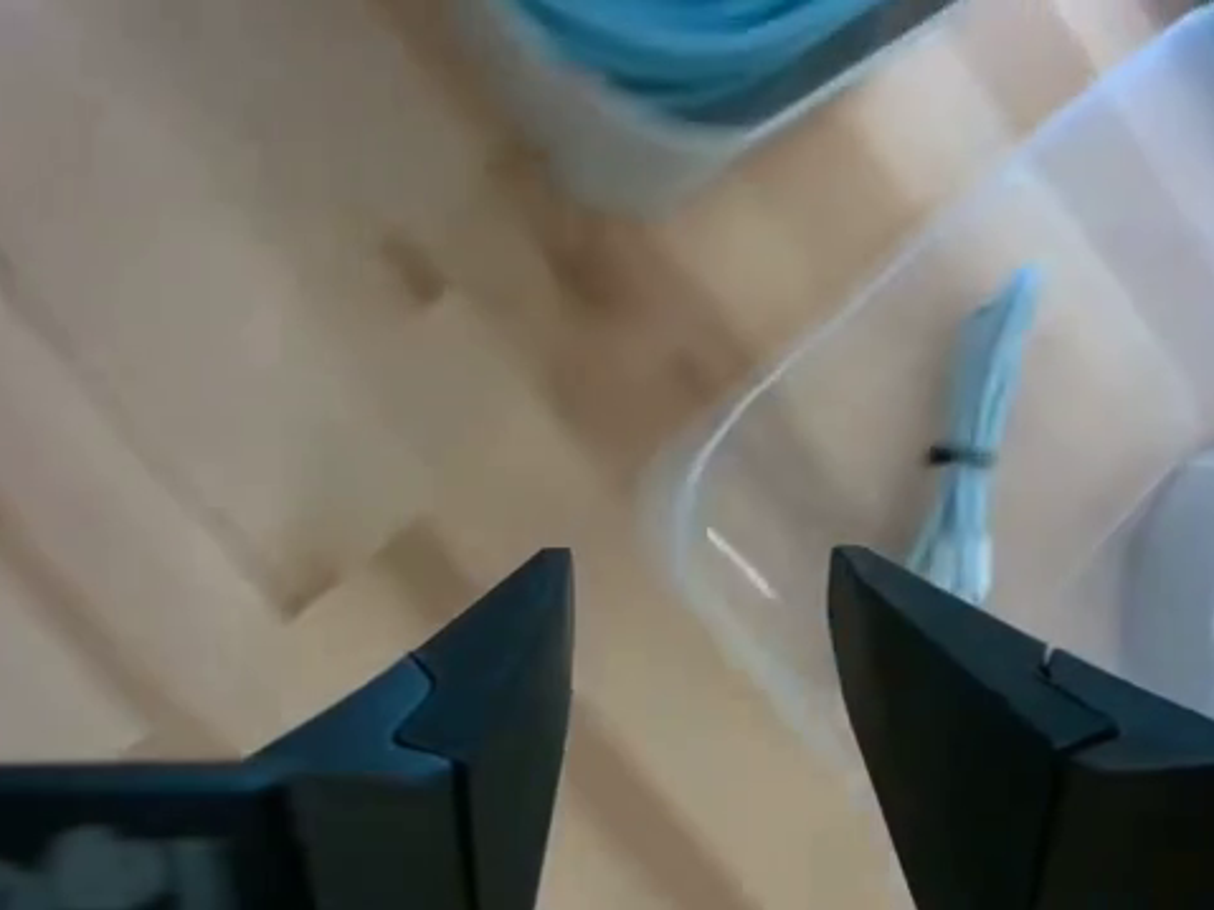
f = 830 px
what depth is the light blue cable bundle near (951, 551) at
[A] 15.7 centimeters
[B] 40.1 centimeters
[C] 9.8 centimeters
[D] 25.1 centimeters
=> D
